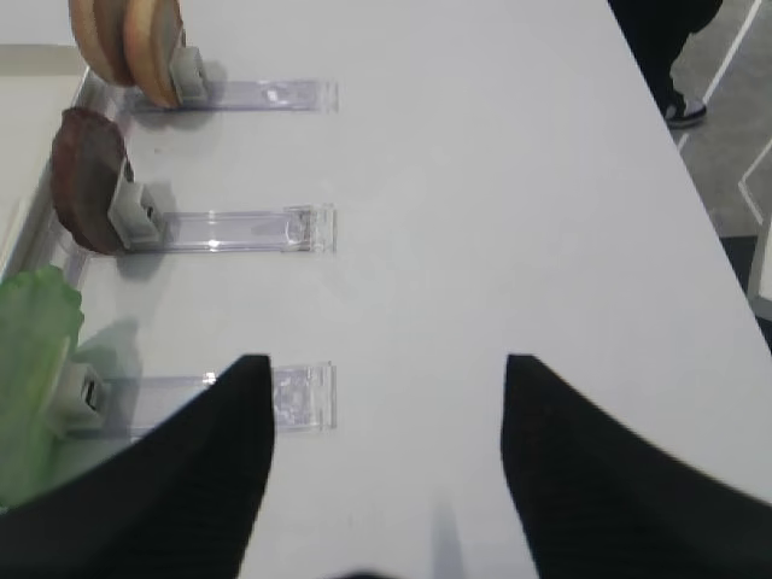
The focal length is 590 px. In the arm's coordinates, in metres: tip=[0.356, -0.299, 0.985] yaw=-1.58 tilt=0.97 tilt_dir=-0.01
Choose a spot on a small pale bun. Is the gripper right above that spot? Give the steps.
Small pale bun: pixel (94, 18)
Where the gripper would land: (386, 555)
Error right in the image: about -0.197 m
Error up in the image: about 0.316 m
Image right, in the arm's axes = (cos(yaw), sin(yaw)) = (cos(-1.58), sin(-1.58)) = (-0.009, -1.000)
Image up, in the arm's axes = (-sin(yaw), cos(yaw)) = (1.000, -0.009)
Move = error right * image right + error up * image up = -0.197 * (-0.009, -1.000) + 0.316 * (1.000, -0.009) = (0.318, 0.194) m
New position = tip + move = (0.356, -0.299) + (0.318, 0.194) = (0.674, -0.105) m
Distance to move = sqrt(0.318^2 + 0.194^2) = 0.373 m
Lined up (within 0.02 m)? 0.373 >= 0.02, so no
